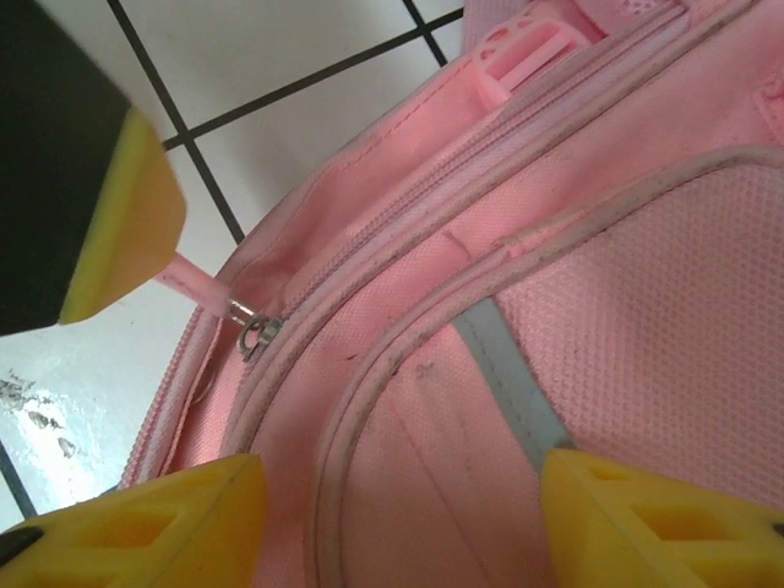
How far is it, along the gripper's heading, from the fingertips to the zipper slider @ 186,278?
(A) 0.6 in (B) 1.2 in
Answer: (B) 1.2 in
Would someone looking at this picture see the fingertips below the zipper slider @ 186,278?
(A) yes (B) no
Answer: (A) yes
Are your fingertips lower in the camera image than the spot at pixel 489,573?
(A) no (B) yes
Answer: (A) no
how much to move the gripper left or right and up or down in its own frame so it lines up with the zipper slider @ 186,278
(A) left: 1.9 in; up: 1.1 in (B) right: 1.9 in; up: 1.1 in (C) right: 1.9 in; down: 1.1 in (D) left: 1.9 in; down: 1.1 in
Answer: (A) left: 1.9 in; up: 1.1 in
